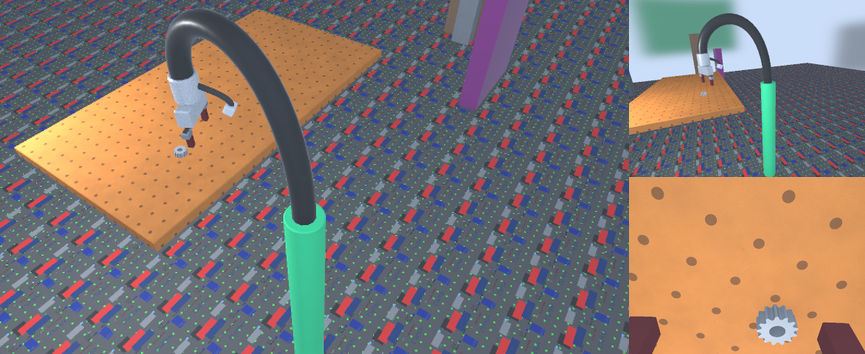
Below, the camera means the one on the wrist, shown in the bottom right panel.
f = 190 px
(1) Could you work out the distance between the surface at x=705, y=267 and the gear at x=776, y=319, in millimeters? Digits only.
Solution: 68
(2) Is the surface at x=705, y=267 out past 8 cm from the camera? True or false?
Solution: true
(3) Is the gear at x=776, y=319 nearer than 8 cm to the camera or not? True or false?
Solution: false
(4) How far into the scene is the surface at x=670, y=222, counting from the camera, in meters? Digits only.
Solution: 0.126
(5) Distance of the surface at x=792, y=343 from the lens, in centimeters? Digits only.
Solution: 18.9
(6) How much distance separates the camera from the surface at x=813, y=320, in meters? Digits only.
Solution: 0.172
